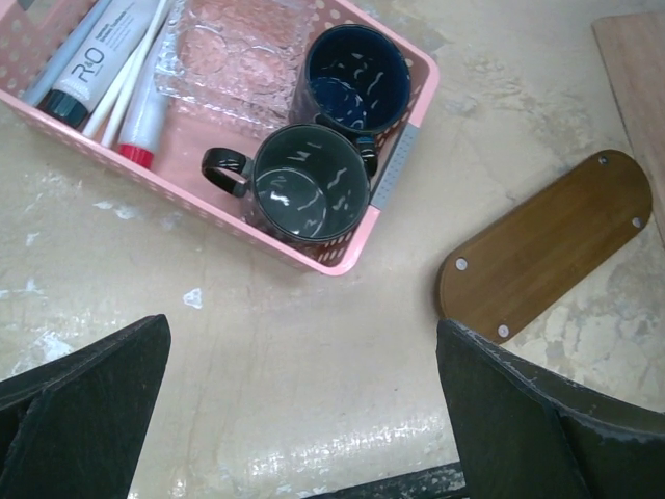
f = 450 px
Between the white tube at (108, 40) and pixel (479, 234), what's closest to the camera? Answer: The white tube at (108, 40)
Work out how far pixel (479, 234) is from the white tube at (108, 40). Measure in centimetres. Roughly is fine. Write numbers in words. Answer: Thirty-seven centimetres
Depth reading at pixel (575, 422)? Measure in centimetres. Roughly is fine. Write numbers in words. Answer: Seven centimetres
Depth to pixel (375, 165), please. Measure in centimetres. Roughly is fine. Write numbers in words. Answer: Thirty-six centimetres
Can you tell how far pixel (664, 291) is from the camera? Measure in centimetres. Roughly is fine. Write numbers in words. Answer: Fifty-four centimetres
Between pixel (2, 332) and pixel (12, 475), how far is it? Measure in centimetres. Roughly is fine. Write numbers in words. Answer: Thirty-three centimetres
